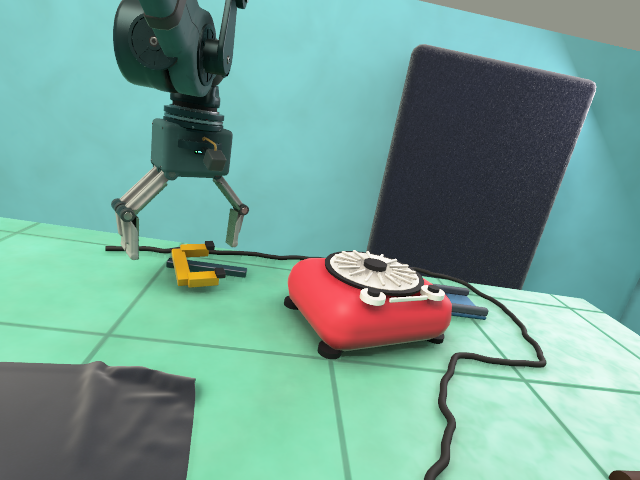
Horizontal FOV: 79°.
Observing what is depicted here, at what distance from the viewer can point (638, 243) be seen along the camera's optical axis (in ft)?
7.781

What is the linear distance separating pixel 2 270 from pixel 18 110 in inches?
69.09

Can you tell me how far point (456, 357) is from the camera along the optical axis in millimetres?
592

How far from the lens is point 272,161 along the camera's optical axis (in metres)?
2.062

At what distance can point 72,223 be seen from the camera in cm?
209.6

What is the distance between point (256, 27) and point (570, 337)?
1820mm

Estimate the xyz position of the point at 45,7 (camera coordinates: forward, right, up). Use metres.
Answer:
(1.770, -1.260, 1.067)

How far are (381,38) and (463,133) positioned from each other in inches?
24.47

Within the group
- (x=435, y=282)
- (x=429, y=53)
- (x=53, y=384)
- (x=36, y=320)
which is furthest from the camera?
(x=429, y=53)

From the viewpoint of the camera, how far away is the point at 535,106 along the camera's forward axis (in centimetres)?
190.6

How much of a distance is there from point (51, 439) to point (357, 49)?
1975mm

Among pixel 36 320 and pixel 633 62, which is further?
pixel 633 62

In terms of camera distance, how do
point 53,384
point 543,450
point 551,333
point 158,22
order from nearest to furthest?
point 158,22 < point 53,384 < point 543,450 < point 551,333

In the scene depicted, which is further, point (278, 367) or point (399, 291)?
point (399, 291)

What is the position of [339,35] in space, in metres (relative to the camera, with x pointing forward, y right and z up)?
(1.889, 0.096, 1.002)

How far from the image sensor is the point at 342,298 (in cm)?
54.3

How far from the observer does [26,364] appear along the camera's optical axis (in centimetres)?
43.3

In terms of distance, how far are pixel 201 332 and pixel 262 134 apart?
1620 millimetres

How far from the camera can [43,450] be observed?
1.120 ft

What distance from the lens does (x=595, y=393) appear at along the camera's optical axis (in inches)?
22.93

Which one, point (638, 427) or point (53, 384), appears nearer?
point (53, 384)

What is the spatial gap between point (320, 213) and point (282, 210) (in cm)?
21.4

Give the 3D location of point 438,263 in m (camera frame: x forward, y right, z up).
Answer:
(2.146, 0.660, -0.131)
